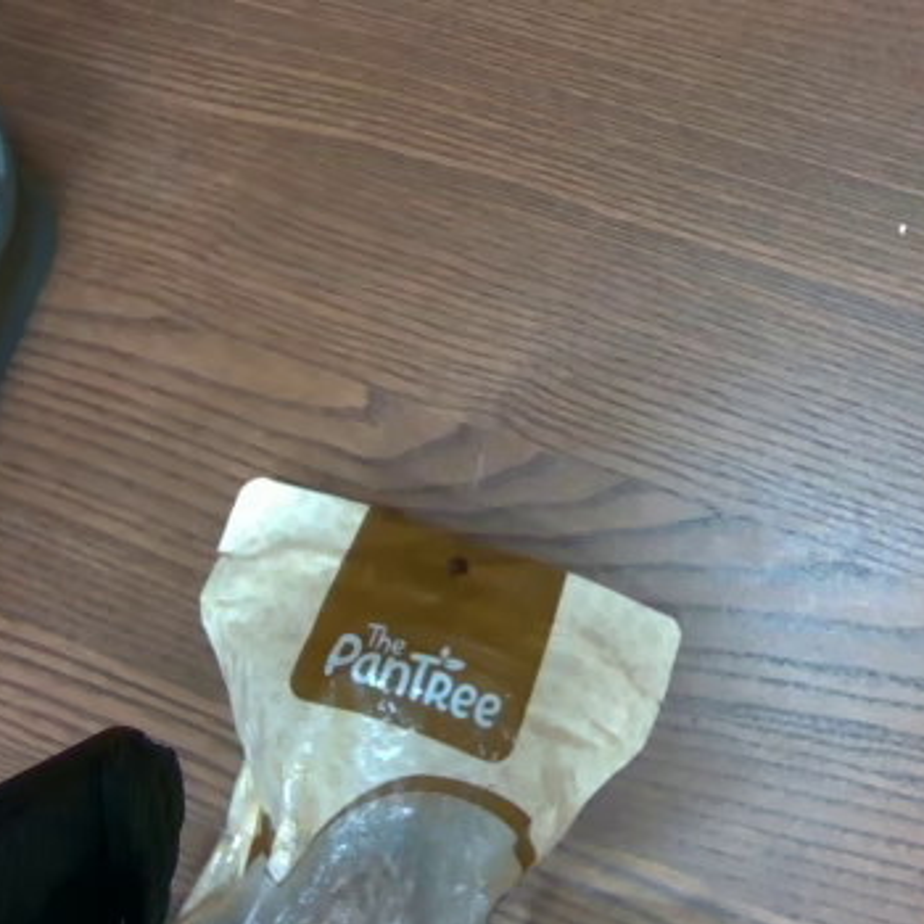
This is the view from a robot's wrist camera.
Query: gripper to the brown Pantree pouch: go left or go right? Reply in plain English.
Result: For the brown Pantree pouch, it's left.
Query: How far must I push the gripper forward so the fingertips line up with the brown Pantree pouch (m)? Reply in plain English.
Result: About 0.130 m, forward only.
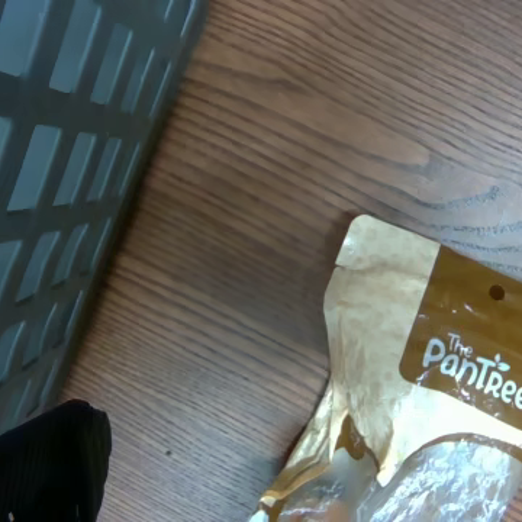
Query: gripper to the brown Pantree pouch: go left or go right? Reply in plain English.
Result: For the brown Pantree pouch, it's right.
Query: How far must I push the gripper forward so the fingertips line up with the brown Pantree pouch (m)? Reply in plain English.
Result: About 0.099 m, forward only.
